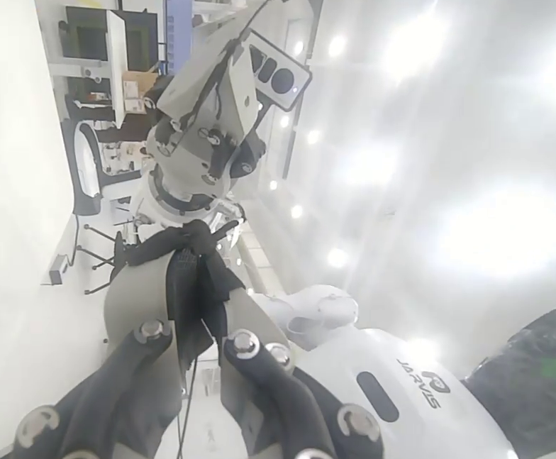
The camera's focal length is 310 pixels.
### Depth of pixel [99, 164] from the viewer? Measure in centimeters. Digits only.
237.5

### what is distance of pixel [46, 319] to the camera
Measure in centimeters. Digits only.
192.0

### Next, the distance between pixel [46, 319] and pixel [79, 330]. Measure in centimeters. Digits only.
83.2

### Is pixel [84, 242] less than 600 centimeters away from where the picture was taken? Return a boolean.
true

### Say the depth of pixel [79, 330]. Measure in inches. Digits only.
103.8

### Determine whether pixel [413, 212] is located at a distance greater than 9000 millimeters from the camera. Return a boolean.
false

